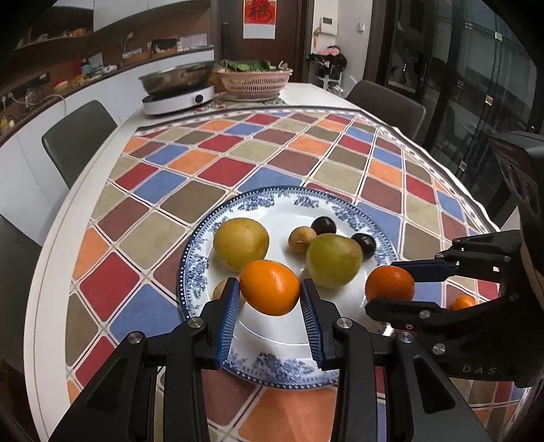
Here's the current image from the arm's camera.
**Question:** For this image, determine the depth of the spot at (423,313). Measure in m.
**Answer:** Around 0.089 metres.

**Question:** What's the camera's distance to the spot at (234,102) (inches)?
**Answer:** Maybe 22.5 inches.

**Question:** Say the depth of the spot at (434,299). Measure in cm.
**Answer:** Its depth is about 17.0 centimetres.

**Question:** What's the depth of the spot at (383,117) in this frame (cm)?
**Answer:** Depth: 58.3 centimetres.

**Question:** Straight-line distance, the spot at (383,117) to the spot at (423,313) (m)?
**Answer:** Roughly 0.740 metres in a straight line.

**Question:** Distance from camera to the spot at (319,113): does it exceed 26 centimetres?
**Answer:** Yep

